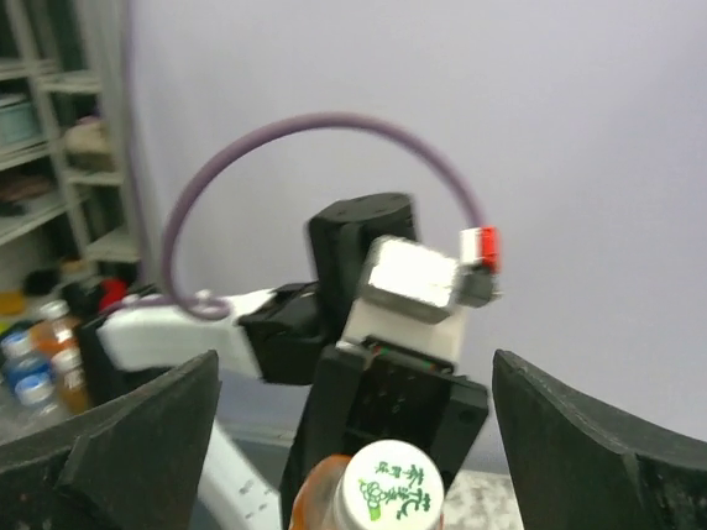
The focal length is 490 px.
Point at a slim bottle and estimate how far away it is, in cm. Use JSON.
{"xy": [366, 518], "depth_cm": 12.5}
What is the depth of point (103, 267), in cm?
248.9
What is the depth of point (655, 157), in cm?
56.4
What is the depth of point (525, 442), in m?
0.12
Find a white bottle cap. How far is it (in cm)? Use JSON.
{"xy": [17, 345], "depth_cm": 71.9}
